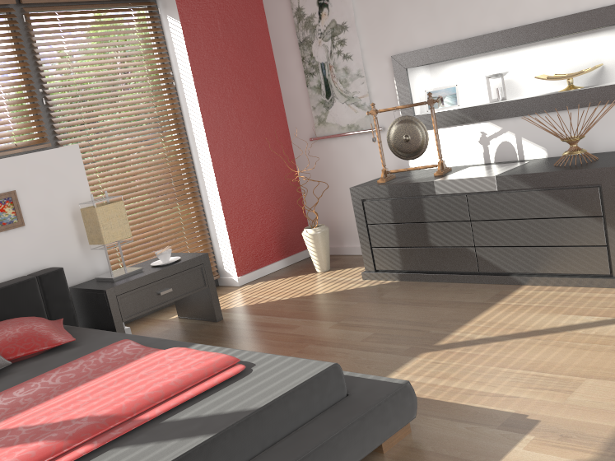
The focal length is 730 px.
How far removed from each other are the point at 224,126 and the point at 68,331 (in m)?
2.05

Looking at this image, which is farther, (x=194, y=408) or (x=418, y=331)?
(x=418, y=331)

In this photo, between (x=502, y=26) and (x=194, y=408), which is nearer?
(x=194, y=408)

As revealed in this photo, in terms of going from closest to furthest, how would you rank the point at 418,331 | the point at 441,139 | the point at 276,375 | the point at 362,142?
1. the point at 276,375
2. the point at 418,331
3. the point at 441,139
4. the point at 362,142

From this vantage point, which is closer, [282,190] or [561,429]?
[561,429]

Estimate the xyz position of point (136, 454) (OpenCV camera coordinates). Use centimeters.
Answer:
(-48, 63, 210)

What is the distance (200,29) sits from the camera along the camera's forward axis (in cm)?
507

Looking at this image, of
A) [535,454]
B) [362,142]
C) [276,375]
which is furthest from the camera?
[362,142]

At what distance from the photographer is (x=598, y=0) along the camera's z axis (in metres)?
3.81

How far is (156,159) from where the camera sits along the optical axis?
5083 mm

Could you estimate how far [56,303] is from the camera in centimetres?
400

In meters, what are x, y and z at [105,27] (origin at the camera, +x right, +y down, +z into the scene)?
(-1.30, -1.31, 4.76)

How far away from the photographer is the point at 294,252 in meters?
5.66

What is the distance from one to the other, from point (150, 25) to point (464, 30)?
6.94ft

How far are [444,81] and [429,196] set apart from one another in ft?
3.43

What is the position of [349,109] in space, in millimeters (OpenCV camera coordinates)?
(298, -859, 5154)

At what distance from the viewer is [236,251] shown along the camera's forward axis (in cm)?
526

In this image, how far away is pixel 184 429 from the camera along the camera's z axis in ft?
7.20

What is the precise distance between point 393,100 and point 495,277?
4.97 ft

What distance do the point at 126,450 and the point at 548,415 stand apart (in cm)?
138

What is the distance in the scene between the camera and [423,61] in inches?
182

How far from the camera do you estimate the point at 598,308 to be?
11.0 ft

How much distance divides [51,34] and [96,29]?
284 mm
